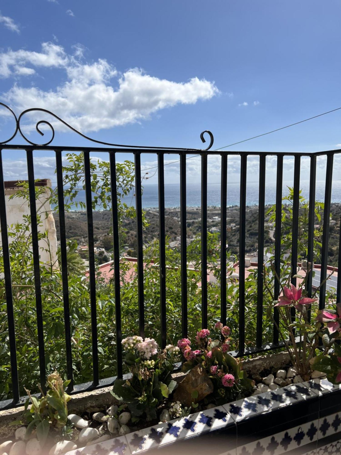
Set the gripper width for the vertical metal bar at <36, 266>: how wide is it?
Answer: 18 mm
I need the width of the kalanchoe plant at <146, 376>.
Answer: 203 mm
Tell me how far it is between the kalanchoe plant at <146, 376> and the rock in planter at <192, 385>.
Answer: 180 mm
Sanity check: how long is the vertical metal bar at <36, 266> really?
Answer: 789 mm
Please report the distance between the lens and the rock in planter at <192, 385>.
Answer: 1150 mm
